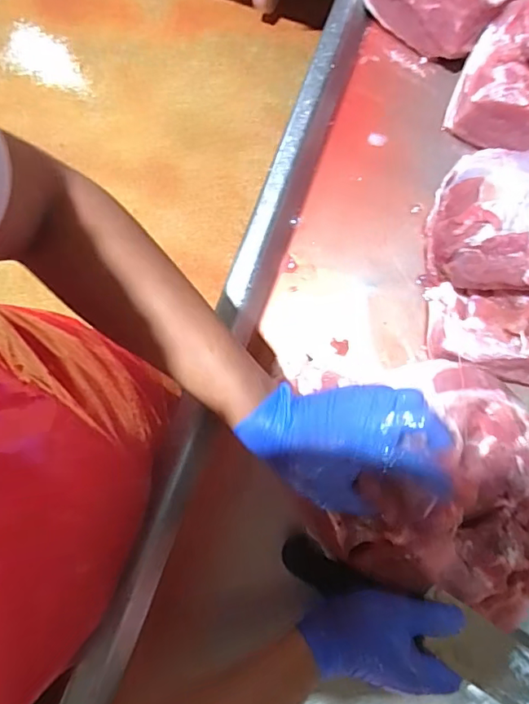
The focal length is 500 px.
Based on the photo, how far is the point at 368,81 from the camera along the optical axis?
1.829 ft

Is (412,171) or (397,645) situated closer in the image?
(397,645)

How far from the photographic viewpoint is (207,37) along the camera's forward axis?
148.2 cm

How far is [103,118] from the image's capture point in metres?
1.459

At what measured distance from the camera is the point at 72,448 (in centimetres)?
30.1

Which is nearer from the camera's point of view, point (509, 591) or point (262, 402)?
point (262, 402)

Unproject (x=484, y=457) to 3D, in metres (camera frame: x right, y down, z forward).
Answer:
(0.197, 0.093, 0.432)

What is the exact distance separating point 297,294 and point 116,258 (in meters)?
0.235

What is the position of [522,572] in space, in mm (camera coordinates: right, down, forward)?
(231, 195, 435)

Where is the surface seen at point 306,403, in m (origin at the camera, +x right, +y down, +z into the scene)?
(0.035, 0.040, 0.395)

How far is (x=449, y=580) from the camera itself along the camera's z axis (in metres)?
0.424

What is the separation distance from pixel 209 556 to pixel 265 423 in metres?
0.224

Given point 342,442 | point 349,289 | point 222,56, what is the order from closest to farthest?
point 342,442
point 349,289
point 222,56

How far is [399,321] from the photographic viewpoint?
1.723 feet

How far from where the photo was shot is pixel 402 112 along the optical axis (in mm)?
553

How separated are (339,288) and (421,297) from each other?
90 millimetres

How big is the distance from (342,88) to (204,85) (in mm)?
1022

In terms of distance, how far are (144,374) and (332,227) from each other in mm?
264

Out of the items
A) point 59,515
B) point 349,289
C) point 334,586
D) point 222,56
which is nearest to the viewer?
point 59,515

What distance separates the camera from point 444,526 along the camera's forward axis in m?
0.369

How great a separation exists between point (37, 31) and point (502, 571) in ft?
6.349

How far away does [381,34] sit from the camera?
0.567 metres

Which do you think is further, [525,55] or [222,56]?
[222,56]
